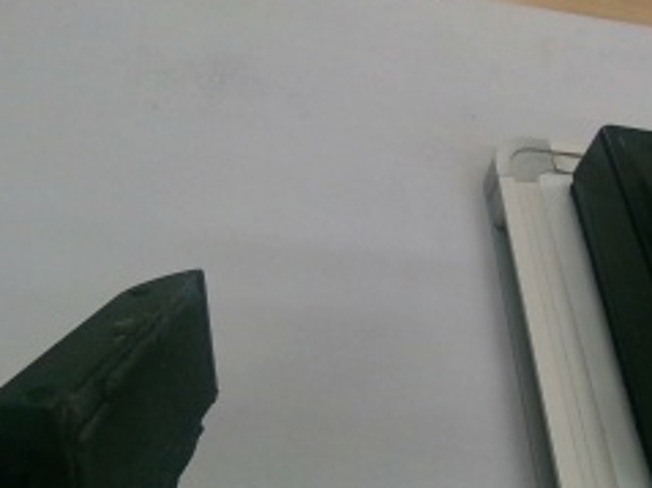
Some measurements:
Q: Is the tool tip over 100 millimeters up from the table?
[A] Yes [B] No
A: B
